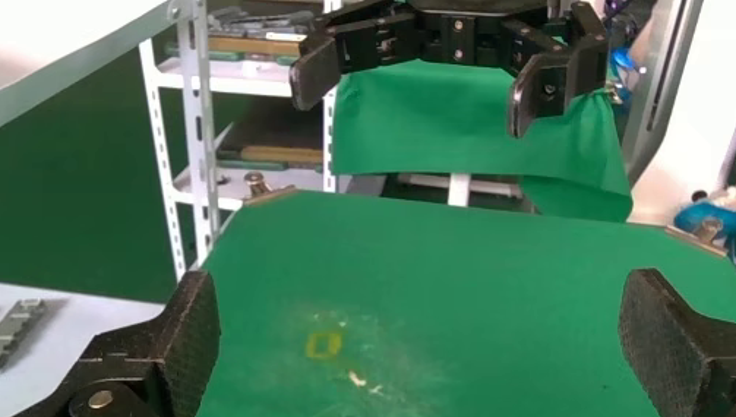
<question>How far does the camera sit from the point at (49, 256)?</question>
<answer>The depth of the point at (49, 256) is 206.7 cm.</answer>
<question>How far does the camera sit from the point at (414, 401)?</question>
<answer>The depth of the point at (414, 401) is 53.3 cm.</answer>
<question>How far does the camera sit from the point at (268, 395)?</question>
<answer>The depth of the point at (268, 395) is 52.9 cm.</answer>
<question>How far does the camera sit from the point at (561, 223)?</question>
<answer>The depth of the point at (561, 223) is 81.6 cm.</answer>
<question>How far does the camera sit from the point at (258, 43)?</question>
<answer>The depth of the point at (258, 43) is 165.5 cm.</answer>
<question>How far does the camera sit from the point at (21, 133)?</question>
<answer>The depth of the point at (21, 133) is 285.2 cm.</answer>
